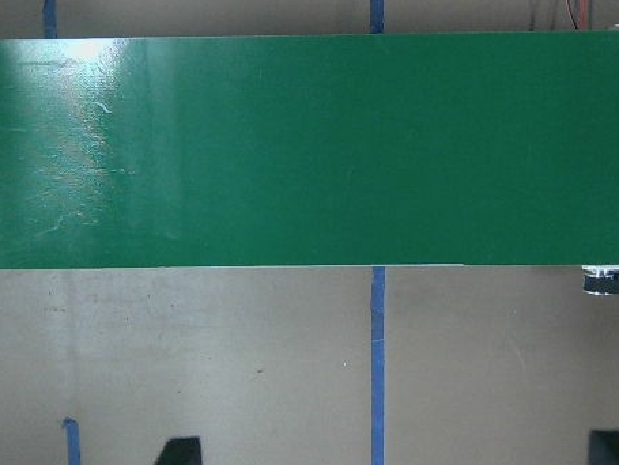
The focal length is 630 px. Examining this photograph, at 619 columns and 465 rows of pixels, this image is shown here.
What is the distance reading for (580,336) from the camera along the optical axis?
0.481 metres

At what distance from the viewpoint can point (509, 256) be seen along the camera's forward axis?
1.321ft

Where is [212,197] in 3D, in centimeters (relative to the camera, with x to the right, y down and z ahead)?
(-6.2, -2.3, 41.3)

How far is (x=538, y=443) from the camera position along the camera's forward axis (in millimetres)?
498

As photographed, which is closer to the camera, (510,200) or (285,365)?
(510,200)

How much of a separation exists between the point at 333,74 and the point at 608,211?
7.69 inches

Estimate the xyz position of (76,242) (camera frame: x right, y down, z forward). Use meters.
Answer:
(-0.152, 0.007, 0.424)

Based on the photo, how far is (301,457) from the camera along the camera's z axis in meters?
0.514

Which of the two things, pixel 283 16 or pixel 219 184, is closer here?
pixel 219 184

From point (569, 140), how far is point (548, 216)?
0.050 metres

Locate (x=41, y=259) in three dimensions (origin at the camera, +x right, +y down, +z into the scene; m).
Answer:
(-0.176, 0.017, 0.427)

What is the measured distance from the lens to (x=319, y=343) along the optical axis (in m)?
0.497

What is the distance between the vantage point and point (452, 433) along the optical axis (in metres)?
0.501

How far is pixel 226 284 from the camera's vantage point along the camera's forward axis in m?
0.495

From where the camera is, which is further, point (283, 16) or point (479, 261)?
point (283, 16)

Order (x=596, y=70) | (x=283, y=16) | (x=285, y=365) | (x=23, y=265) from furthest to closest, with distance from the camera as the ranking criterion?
(x=285, y=365) > (x=283, y=16) > (x=23, y=265) > (x=596, y=70)

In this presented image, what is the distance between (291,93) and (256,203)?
0.074m

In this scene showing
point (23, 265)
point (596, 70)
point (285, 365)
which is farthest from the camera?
point (285, 365)

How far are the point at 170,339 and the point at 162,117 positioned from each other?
0.610 ft

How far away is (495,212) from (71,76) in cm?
28.3

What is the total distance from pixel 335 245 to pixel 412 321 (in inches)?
4.63

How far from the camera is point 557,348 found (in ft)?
1.588

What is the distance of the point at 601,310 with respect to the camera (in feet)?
1.564
